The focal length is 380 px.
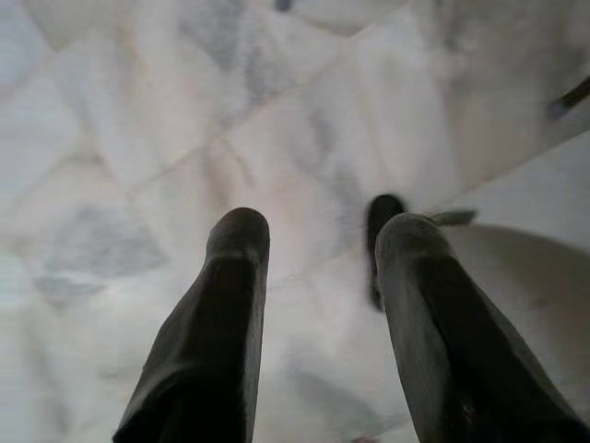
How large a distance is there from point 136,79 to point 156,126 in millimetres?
86

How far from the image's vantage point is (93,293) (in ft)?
2.225

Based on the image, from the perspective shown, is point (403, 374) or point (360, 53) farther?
point (360, 53)

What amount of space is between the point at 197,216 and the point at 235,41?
301 mm

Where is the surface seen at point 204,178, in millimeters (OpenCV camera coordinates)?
(-160, -75, 637)

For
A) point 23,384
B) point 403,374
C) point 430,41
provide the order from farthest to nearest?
point 23,384 > point 430,41 > point 403,374

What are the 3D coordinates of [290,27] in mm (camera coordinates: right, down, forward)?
(-10, -319, 601)

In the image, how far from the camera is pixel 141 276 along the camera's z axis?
66.2cm

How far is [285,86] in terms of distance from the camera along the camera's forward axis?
2.006 feet

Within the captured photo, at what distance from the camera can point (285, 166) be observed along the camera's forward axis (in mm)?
625

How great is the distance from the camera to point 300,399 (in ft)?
2.180

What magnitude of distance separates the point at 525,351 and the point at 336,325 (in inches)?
23.73

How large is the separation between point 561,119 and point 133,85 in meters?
0.708

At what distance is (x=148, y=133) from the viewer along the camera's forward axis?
636 millimetres

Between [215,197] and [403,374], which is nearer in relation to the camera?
[403,374]

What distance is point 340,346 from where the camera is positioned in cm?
64.6

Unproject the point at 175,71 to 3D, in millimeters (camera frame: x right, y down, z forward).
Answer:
(-205, -255, 622)

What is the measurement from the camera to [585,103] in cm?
57.7

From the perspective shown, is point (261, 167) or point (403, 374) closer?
point (403, 374)

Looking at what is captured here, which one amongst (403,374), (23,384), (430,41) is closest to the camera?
(403,374)

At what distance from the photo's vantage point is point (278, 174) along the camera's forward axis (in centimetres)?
62.8

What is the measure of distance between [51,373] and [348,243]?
66.0cm

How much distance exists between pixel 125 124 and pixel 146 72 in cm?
9.5
